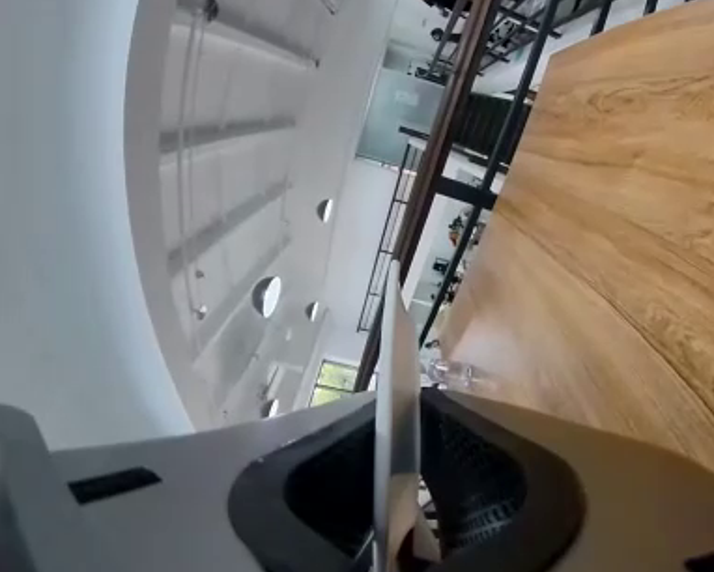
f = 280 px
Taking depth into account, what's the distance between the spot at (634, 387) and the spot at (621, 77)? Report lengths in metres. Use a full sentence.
Measured point to point, the spot at (634, 387) and the spot at (621, 77) are 0.42 metres apart.
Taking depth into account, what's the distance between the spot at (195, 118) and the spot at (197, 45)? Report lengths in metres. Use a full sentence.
Measured point to point, the spot at (195, 118) and the spot at (197, 45) are 0.75 metres apart.
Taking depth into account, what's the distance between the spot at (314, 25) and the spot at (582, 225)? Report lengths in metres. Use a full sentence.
Measured point to point, the spot at (314, 25) and the spot at (582, 225) are 5.23 metres apart.
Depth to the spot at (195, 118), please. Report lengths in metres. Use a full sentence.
The range from the camera to the spot at (195, 118) is 2.58 metres.
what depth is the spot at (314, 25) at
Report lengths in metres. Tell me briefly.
The depth at the spot at (314, 25) is 3.48 metres.
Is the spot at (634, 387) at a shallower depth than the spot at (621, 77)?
yes
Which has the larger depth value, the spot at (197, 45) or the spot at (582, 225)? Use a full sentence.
As for the spot at (197, 45) and the spot at (582, 225), the farther away is the spot at (197, 45).
